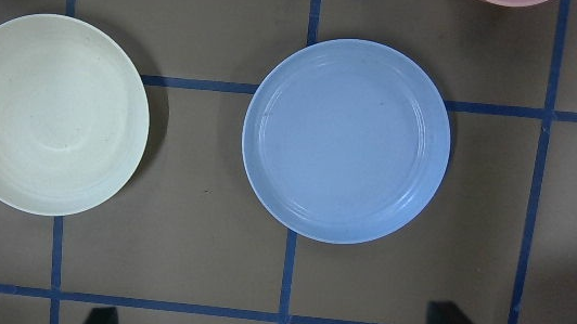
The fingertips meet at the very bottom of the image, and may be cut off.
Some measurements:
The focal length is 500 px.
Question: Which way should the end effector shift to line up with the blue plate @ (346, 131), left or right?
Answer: right

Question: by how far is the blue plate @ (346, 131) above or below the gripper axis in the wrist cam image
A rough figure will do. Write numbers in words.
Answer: up: one inch

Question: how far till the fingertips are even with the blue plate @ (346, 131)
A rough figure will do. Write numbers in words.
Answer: fourteen inches

